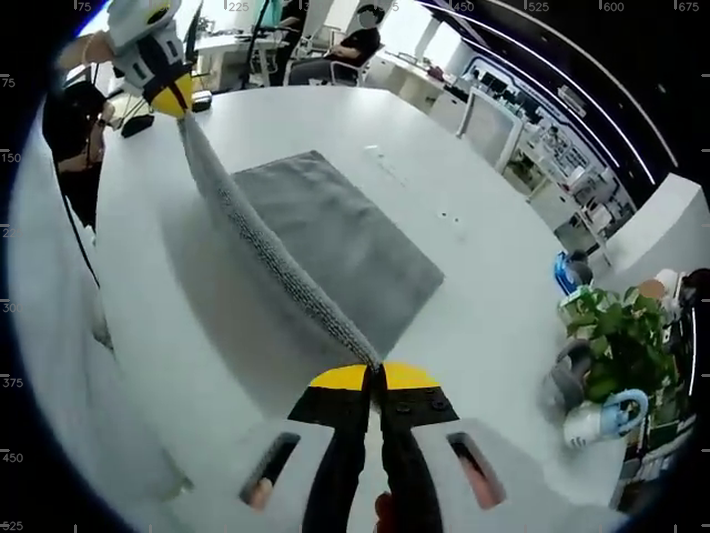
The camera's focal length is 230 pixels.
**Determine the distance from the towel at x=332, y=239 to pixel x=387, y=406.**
26 cm.

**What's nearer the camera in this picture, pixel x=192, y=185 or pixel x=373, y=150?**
Pixel x=192, y=185.

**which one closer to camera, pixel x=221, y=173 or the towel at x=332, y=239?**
Pixel x=221, y=173.

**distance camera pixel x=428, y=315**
31 cm.

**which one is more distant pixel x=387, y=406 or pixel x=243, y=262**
Pixel x=243, y=262.

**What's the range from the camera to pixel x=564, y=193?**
175 cm.

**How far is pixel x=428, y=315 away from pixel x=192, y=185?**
41 cm.

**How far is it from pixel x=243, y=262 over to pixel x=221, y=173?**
12 cm.

